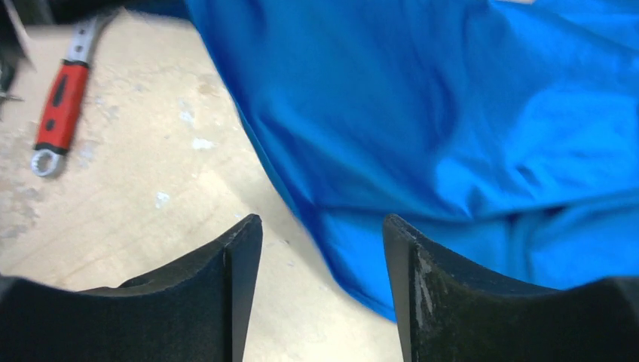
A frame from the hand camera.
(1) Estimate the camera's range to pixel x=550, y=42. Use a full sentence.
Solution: The estimated depth of pixel x=550, y=42 from the camera is 11.0 inches.
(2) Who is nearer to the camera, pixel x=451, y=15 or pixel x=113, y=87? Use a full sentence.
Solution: The nearer to the camera, of pixel x=451, y=15 and pixel x=113, y=87, is pixel x=451, y=15.
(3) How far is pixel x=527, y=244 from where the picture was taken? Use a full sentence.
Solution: As far as I can tell, pixel x=527, y=244 is 11.0 inches from the camera.
